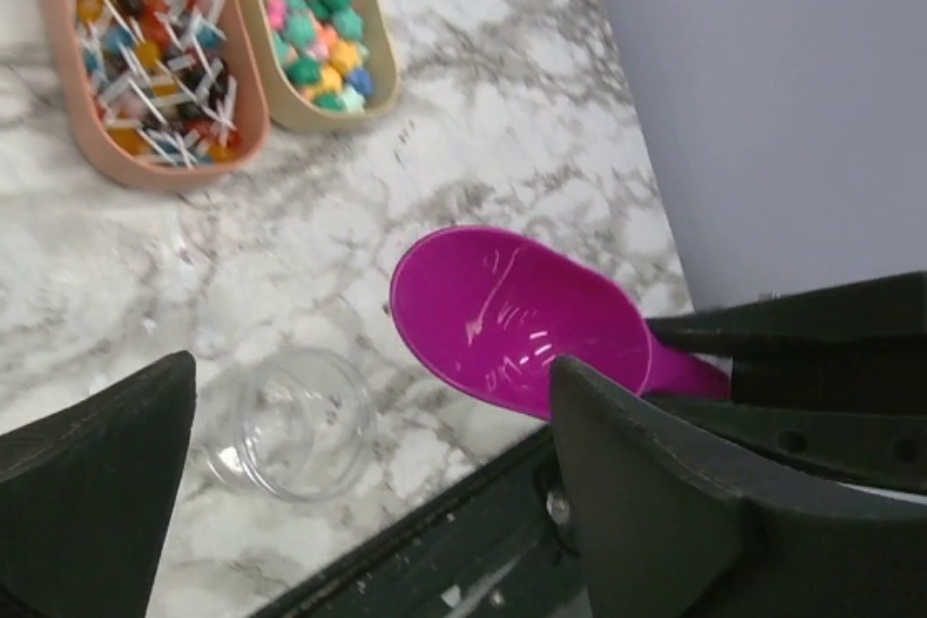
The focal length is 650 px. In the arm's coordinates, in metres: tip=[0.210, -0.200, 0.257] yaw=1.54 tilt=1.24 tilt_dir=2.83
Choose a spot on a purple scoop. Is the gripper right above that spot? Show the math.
Purple scoop: pixel (489, 304)
Where the gripper would land: (84, 424)
Gap right in the image ≈ 0.074 m
Gap up in the image ≈ 0.034 m
Image right, in the arm's axes = (cos(yaw), sin(yaw)) = (cos(1.54), sin(1.54)) = (0.031, 1.000)
Image up, in the arm's axes = (-sin(yaw), cos(yaw)) = (-1.000, 0.031)
Move = gap right × image right + gap up × image up = 0.074 × (0.031, 1.000) + 0.034 × (-1.000, 0.031) = (-0.032, 0.075) m
New position = tip + move = (0.210, -0.200) + (-0.032, 0.075) = (0.178, -0.125) m
Length of the move = √((-0.032)² + 0.075²) = 0.082 m
Lined up (within 0.02 m)? 0.082 ≥ 0.02, so no
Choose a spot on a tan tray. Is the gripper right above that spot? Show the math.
Tan tray: pixel (102, 152)
Where the gripper would land: (84, 424)
Gap right in the image ≈ -0.016 m (measured in the arm's xy plane; from this camera angle, the point appears right of the landing spot)
Gap up in the image ≈ 0.138 m
Image right, in the arm's axes = (cos(yaw), sin(yaw)) = (cos(1.54), sin(1.54)) = (0.031, 1.000)
Image up, in the arm's axes = (-sin(yaw), cos(yaw)) = (-1.000, 0.031)
Move = gap right × image right + gap up × image up = -0.016 × (0.031, 1.000) + 0.138 × (-1.000, 0.031) = (-0.138, -0.012) m
New position = tip + move = (0.210, -0.200) + (-0.138, -0.012) = (0.072, -0.212) m
Length of the move = √((-0.138)² + (-0.012)²) = 0.139 m
Lined up (within 0.02 m)? 0.139 ≥ 0.02, so no
